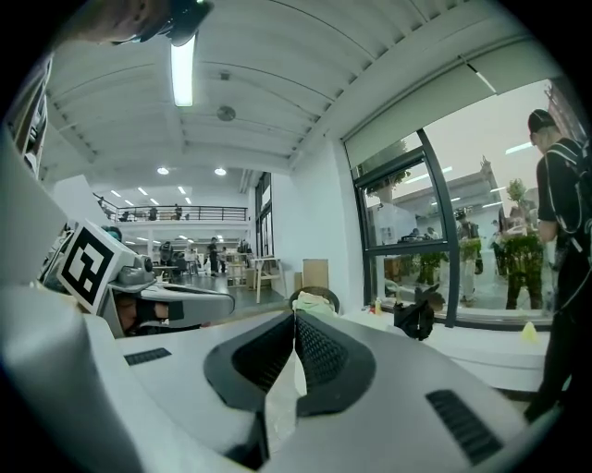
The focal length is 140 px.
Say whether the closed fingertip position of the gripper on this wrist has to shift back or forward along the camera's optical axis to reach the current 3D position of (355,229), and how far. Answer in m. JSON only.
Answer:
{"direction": "forward", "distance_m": 1.427}

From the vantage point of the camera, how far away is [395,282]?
1313mm

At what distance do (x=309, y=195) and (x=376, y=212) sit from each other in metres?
1.044

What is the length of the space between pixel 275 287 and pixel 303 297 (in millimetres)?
1675

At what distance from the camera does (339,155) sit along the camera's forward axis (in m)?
1.603

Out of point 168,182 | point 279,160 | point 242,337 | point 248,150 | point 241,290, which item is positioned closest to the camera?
point 242,337

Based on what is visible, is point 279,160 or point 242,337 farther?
point 279,160

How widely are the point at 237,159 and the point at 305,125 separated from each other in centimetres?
124.4

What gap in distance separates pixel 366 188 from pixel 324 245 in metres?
0.895

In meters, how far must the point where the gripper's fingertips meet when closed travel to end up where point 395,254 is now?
1.517

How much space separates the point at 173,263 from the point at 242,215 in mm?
3394

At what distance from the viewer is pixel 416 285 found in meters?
1.091

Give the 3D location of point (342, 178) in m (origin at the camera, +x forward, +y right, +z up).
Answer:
(1.554, 0.588, 0.756)

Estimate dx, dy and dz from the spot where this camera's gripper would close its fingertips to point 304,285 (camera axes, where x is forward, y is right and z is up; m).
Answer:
(2.114, 0.181, -0.687)

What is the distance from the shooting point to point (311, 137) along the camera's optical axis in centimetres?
183.4

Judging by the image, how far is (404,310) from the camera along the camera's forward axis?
91.9 cm

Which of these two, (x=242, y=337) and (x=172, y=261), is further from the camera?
(x=172, y=261)

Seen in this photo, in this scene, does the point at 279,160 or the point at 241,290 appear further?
the point at 241,290

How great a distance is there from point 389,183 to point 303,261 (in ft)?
5.400

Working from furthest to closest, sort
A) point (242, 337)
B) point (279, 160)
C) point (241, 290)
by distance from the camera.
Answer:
point (241, 290), point (279, 160), point (242, 337)

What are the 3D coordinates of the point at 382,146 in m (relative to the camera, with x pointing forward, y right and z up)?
(1.176, 0.947, 1.017)

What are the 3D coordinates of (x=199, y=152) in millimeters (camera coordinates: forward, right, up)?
(1787, -1544, 1440)

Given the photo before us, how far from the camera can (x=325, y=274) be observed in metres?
1.785

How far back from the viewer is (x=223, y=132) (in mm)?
1634

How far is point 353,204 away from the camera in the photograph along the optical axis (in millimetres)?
1573

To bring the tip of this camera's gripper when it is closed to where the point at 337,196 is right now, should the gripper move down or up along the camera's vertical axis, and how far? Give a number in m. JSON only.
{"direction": "up", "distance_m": 0.581}

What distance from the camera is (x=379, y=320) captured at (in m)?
0.976
